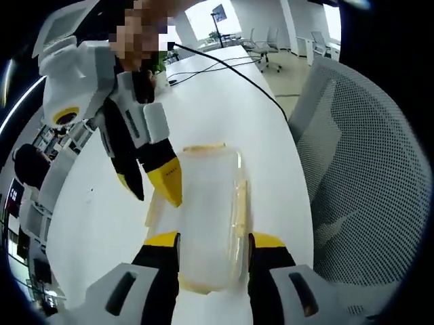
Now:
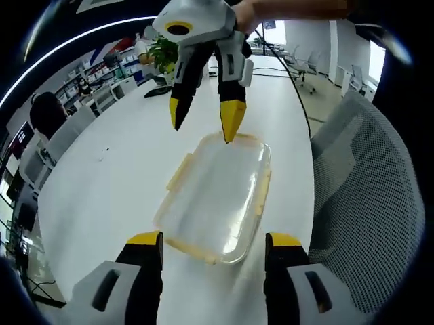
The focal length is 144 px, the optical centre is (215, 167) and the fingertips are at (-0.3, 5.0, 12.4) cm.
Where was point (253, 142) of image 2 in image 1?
[223, 151]
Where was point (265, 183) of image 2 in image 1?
[243, 196]
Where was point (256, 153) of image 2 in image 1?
[230, 161]
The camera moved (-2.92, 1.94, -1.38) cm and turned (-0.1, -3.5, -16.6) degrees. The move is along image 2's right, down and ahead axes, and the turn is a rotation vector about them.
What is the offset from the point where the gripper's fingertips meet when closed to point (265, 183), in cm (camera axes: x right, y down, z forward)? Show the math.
In image 1: (243, 196)
Lens distortion: too large to triangulate
Depth ≈ 16.6 cm
Right of the camera ≈ 6.1 cm
Down from the camera ≈ 2.0 cm
From the fingertips = (right, down, depth) - fingertips = (6.1, 2.0, 16.6) - (-0.3, 5.0, 12.4) = (6.4, -3.0, 4.2) cm
Between the fingers? no
